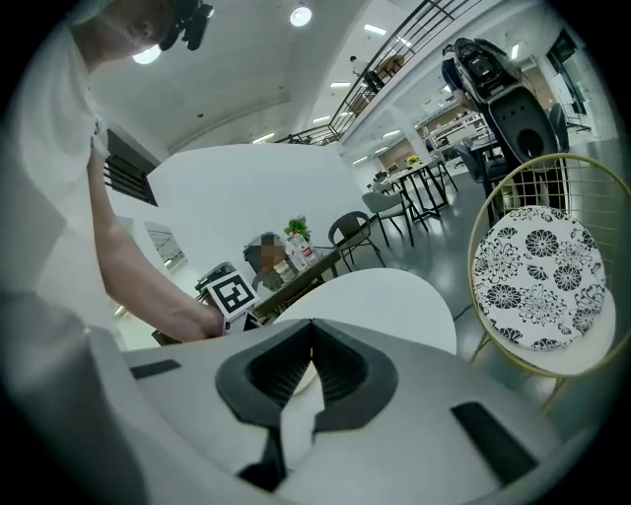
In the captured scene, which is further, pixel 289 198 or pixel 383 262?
pixel 289 198

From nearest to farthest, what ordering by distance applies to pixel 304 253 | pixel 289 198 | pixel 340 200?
pixel 304 253, pixel 289 198, pixel 340 200

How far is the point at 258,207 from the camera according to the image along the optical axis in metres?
2.61

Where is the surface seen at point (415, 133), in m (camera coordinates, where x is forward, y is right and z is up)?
(2.634, 2.403, 2.780)

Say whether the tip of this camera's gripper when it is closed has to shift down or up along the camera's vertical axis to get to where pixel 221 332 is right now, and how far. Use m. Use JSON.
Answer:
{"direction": "down", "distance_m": 0.077}

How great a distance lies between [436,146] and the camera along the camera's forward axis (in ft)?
8.96

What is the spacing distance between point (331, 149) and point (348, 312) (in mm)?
3745

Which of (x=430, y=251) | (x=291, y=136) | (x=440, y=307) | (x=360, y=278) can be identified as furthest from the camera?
(x=291, y=136)

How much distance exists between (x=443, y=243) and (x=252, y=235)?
2.77 metres

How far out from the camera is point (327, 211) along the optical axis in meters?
3.04

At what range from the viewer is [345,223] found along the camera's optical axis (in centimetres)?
188.5

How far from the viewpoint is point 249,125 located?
15.526ft

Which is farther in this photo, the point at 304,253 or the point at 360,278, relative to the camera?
the point at 304,253

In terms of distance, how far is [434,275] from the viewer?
1030mm

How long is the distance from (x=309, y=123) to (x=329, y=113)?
1.03m

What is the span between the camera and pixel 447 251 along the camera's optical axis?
44.79 inches

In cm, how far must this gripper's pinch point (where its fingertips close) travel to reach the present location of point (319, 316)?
32.6

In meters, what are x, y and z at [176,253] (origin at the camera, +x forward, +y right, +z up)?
(3.819, -4.463, -0.138)

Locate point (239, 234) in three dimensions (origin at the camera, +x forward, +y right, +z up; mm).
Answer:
(2500, -1359, 277)

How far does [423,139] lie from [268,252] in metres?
4.33

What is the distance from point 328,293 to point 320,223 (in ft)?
8.52

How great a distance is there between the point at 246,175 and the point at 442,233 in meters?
3.22

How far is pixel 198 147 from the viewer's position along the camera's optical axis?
4.24 m

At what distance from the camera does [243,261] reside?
8.207ft

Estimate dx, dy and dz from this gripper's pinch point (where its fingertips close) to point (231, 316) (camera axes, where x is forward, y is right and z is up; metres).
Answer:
(0.091, -0.119, -0.047)

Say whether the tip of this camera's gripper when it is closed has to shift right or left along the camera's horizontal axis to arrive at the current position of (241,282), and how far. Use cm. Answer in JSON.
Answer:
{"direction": "left", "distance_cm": 12.1}

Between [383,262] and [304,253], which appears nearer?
[304,253]
